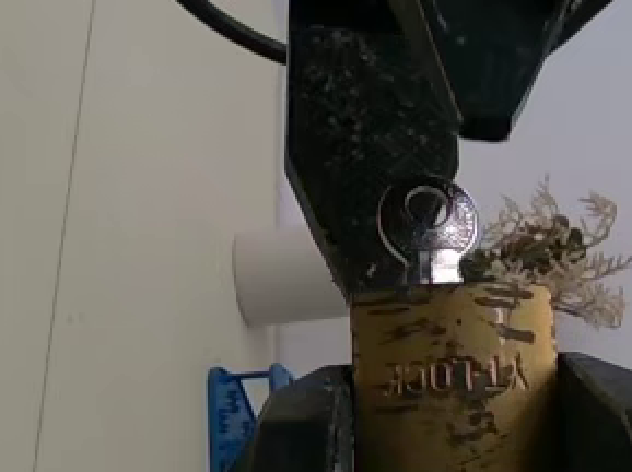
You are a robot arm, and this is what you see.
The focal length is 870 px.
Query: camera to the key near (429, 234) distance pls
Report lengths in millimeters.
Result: 113 mm.
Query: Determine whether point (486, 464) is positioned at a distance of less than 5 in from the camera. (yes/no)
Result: Yes.
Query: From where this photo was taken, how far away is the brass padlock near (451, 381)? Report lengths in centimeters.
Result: 9.4 cm.
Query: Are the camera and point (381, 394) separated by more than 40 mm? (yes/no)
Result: Yes.
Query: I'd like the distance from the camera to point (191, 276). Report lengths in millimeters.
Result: 534 mm.
